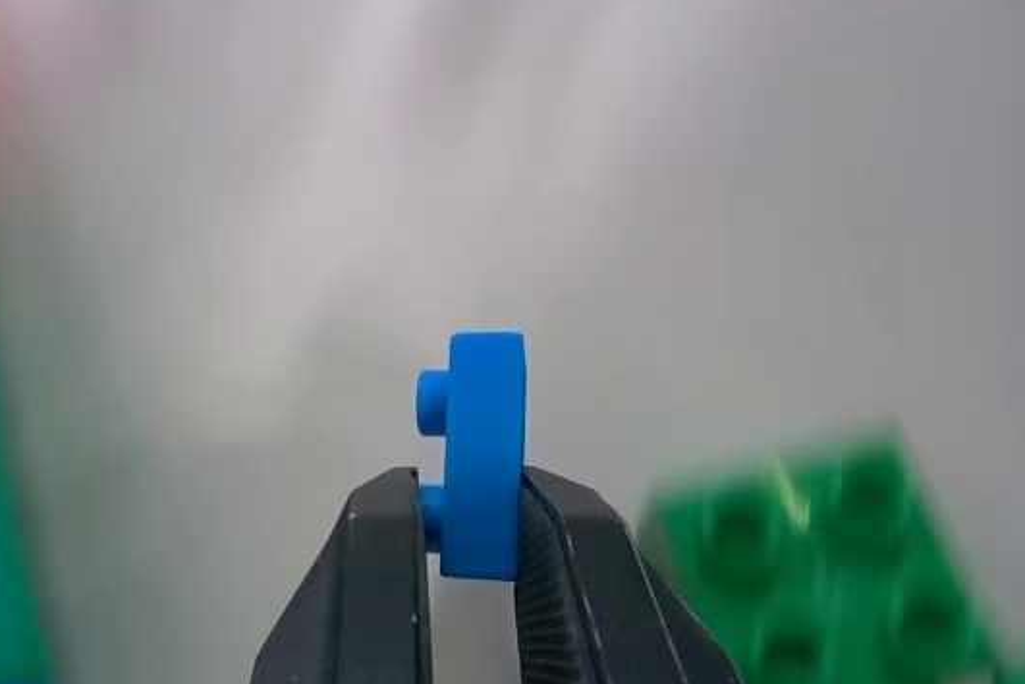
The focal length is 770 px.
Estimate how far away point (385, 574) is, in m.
0.071
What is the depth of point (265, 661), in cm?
6.7
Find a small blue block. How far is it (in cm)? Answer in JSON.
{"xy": [471, 404], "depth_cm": 9.1}
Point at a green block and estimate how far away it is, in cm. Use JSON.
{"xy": [809, 559], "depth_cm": 9.5}
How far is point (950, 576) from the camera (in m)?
0.091
